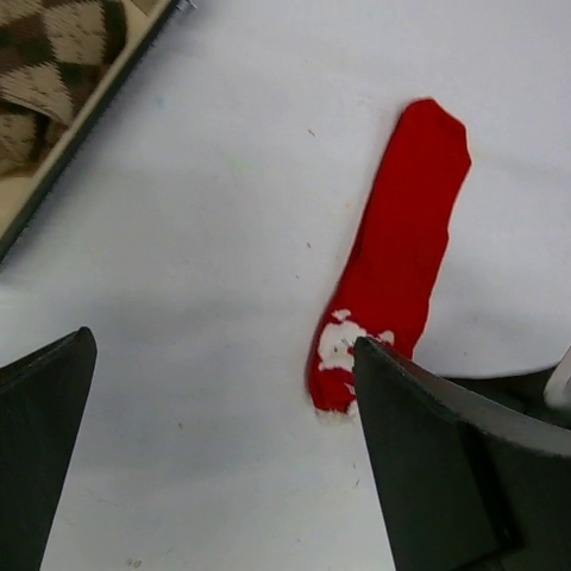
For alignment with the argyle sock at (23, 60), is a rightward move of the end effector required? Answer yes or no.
no
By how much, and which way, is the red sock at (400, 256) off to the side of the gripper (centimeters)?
right: 12.1 centimeters
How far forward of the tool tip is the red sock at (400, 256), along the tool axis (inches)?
roughly 6.1 inches
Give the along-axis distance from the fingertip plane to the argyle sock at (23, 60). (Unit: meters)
roughly 0.108 meters
